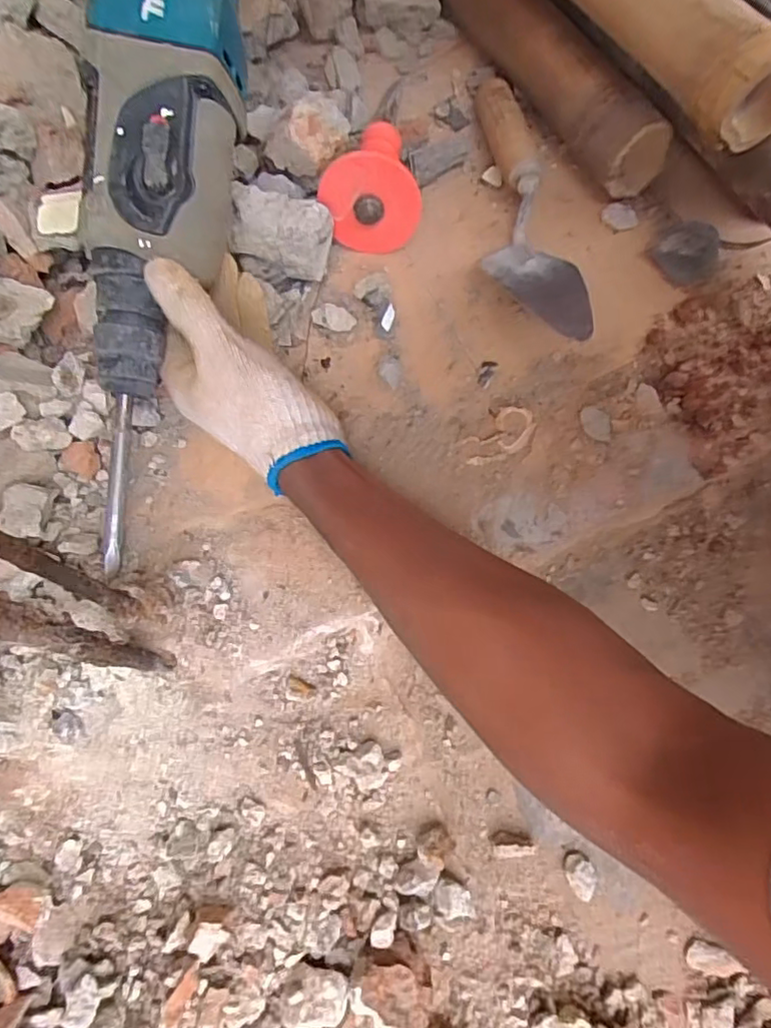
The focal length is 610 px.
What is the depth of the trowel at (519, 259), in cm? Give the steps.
Edge pixels: (485, 79), (578, 341)
Actual span ≈ 22.0 cm
Span in pixels = √((578 - 485)² + (341 - 79)²) = 278 px
Distance = focal length × actual span / span in pixels = 610 × 22.0 / 278 = 48.3 cm
